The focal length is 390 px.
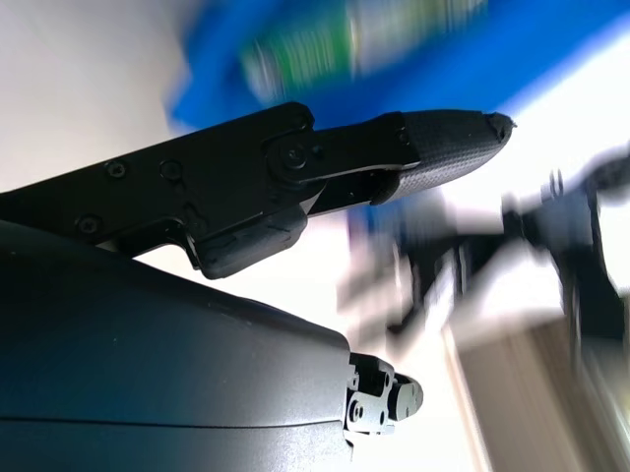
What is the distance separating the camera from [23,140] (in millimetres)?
273

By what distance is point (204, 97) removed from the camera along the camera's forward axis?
23.5 centimetres

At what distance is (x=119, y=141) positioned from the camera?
0.955 feet

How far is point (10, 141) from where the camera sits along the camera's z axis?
0.889ft

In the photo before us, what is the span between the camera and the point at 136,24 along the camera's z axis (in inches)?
9.19

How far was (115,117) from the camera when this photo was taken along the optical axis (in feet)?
0.906

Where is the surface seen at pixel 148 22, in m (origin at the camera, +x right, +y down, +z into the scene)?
(-0.107, -0.131, 0.234)

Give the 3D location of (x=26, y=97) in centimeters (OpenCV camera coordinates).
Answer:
(-19.5, -9.1, 25.1)

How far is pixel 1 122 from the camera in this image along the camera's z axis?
0.259 meters

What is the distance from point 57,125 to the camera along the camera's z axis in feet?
0.887

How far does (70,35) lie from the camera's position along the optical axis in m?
0.229

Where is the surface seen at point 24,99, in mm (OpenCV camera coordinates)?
(-196, -90, 252)
